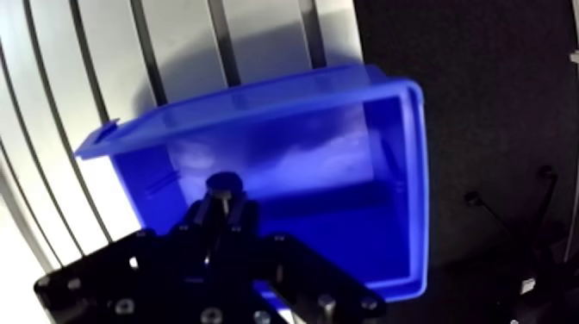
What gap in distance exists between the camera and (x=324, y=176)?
20.3 centimetres

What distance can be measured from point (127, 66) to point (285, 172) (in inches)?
4.85

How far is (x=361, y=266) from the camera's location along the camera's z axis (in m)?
0.16

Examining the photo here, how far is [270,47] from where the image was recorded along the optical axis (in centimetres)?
17.4

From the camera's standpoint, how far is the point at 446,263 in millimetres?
1347

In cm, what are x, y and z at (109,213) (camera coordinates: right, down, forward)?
(-14.4, 3.5, 24.1)

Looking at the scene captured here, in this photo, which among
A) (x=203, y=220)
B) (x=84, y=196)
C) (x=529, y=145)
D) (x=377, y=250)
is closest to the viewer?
(x=203, y=220)

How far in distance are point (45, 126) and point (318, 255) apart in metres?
0.24

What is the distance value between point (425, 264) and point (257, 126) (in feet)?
0.40

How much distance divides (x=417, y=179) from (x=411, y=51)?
3.335 feet

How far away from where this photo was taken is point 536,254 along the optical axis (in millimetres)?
1212

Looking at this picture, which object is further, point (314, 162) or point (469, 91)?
point (469, 91)

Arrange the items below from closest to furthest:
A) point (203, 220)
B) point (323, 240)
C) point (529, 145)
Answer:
point (203, 220) < point (323, 240) < point (529, 145)

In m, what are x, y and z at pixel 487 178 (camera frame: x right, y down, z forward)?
(0.807, 0.031, 1.148)

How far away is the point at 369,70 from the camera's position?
148 millimetres

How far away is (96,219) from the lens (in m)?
0.25

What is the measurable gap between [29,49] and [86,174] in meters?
0.11

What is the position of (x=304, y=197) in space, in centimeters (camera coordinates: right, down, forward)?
(1.2, 1.7, 21.1)

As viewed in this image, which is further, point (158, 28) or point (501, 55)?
point (501, 55)

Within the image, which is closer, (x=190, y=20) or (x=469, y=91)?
(x=190, y=20)

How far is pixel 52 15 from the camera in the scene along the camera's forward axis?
17.3cm

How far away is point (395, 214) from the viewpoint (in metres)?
0.18

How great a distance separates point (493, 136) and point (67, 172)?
4.229 ft
